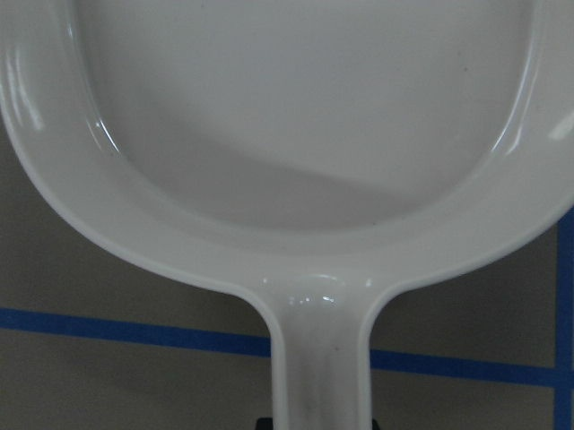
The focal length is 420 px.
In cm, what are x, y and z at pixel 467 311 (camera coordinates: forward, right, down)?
(22.7, 9.8, 5.1)

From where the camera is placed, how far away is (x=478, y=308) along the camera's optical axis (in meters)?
0.228

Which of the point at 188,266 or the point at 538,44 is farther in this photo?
the point at 538,44

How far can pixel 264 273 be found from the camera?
6.00 inches

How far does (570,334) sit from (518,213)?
0.115 metres

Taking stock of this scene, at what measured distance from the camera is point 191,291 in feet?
0.717

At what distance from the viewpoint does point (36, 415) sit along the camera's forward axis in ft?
0.670

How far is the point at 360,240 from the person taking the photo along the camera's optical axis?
17.3 cm

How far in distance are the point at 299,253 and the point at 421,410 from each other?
0.121m

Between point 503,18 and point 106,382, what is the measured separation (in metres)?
0.254

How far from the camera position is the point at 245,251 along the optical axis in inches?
6.53

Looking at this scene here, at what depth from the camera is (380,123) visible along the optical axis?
188mm

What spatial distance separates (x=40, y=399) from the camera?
205 millimetres

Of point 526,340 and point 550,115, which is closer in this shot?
point 550,115

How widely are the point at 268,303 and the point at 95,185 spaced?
3.30 inches

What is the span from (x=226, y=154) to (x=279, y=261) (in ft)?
0.193

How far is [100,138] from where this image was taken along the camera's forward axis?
178mm

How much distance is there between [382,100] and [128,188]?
0.118 m

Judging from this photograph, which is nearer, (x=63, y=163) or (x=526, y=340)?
(x=63, y=163)

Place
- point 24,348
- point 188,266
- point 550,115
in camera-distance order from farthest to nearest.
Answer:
point 24,348, point 550,115, point 188,266

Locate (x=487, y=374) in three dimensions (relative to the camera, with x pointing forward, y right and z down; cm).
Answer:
(22.3, 10.7, 8.4)

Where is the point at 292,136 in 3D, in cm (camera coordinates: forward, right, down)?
(18.9, 0.2, -3.7)

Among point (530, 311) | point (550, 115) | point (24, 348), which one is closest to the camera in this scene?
point (550, 115)
